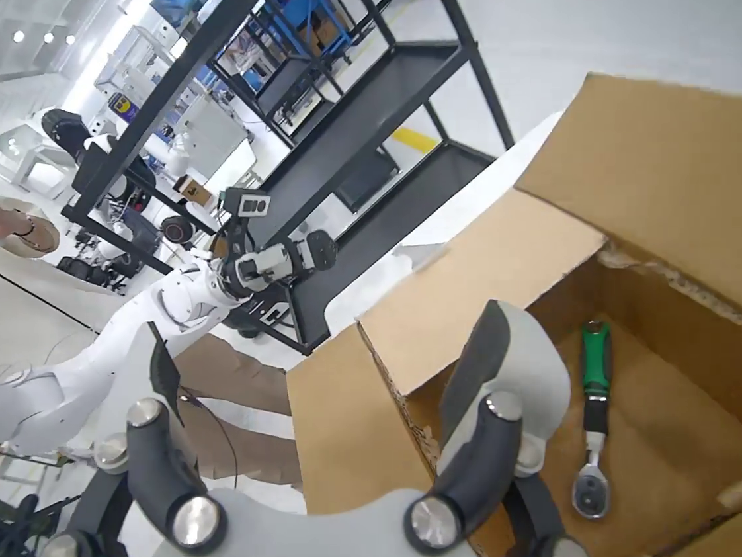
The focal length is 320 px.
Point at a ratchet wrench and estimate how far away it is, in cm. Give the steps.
Location: (593, 417)
Endpoints: (591, 321), (591, 519)
Apparent size = 519 − 321 = 198 px
Real size ≈ 19.3 cm
Depth = focal length × real size ÷ apparent size = 320 × 19.3 ÷ 198 = 31.2 cm
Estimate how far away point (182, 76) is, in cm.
52.1
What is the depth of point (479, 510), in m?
0.061
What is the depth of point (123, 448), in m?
0.076
